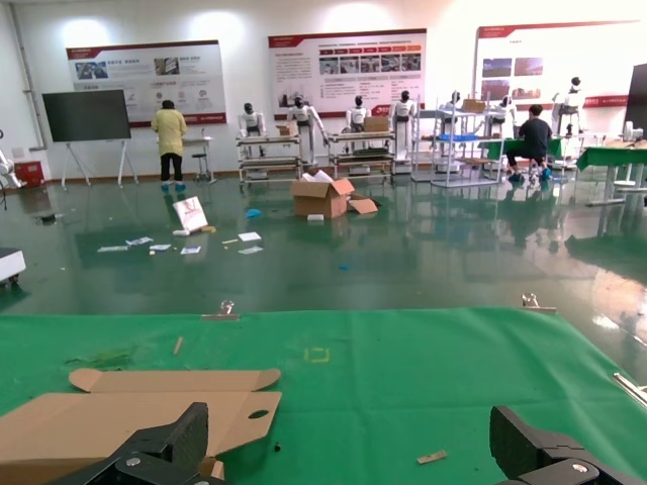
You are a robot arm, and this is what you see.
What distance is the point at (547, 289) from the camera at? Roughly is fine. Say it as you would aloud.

two hundred eighty-five centimetres

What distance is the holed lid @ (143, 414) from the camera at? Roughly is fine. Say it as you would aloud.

forty-eight centimetres

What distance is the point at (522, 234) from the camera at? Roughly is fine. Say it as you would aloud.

four hundred six centimetres

